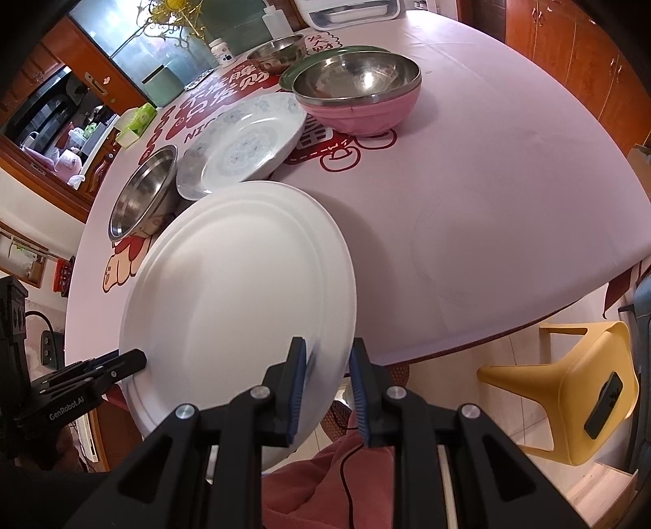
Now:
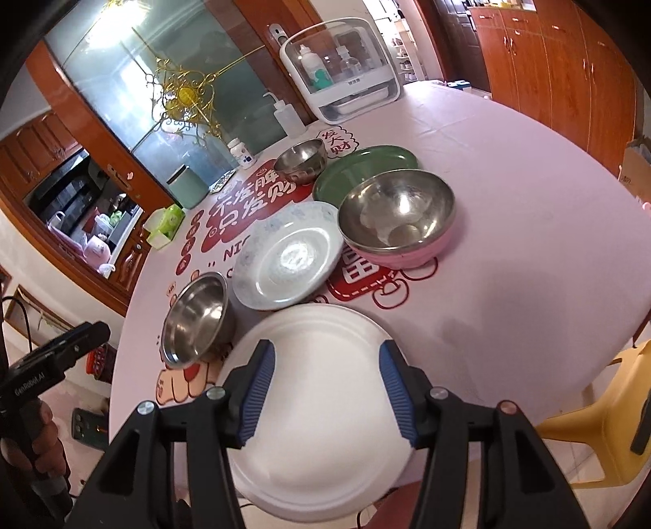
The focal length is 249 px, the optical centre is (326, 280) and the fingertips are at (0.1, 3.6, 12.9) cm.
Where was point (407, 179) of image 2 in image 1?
[375, 59]
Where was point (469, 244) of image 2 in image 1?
[435, 128]
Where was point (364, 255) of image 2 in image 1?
[312, 111]
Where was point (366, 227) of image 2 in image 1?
[322, 91]
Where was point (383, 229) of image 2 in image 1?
[342, 98]
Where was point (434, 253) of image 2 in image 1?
[391, 120]
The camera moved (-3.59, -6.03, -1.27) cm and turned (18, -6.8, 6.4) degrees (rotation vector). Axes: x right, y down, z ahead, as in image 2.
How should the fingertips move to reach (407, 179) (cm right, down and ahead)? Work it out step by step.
Same point in image 1: (375, 59)
Lens distortion: too large to triangulate
Depth by eye ~ 25.0 cm
Right of the camera ~ 9.0 cm
Down from the camera ~ -11.2 cm
From the fingertips = (right, down, depth) - fingertips = (9.0, -11.2, 25.0) - (0.1, 3.6, 12.9) = (8.9, -14.8, 12.1) cm
If I closed now, would that point be between the fingertips? no
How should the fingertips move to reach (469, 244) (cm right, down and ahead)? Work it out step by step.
Same point in image 1: (435, 128)
Lens distortion: too large to triangulate
Depth by eye ~ 24.2 cm
Right of the camera ~ 15.8 cm
Down from the camera ~ -4.0 cm
From the fingertips = (right, down, depth) - fingertips = (15.8, -4.0, 24.2) - (0.1, 3.6, 12.9) = (15.7, -7.6, 11.3) cm
If I closed now, would that point be between the fingertips? no
